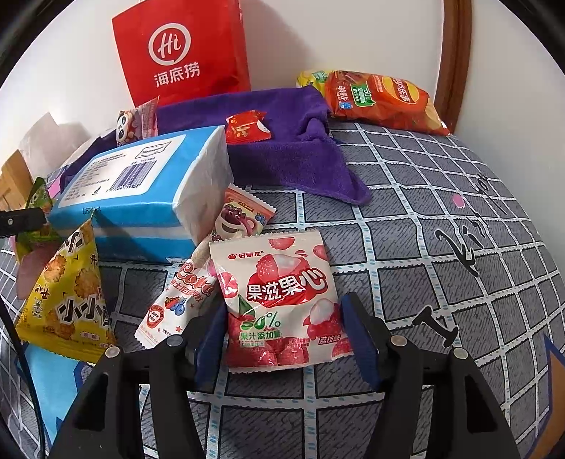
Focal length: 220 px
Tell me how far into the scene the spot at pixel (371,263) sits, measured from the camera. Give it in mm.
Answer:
130
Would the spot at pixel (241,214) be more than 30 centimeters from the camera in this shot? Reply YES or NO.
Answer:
NO.
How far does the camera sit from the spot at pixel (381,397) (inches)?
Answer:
3.0
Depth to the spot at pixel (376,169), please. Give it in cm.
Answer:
19.7
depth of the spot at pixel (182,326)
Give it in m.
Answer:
0.093
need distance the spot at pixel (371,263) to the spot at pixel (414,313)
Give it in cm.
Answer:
4.2
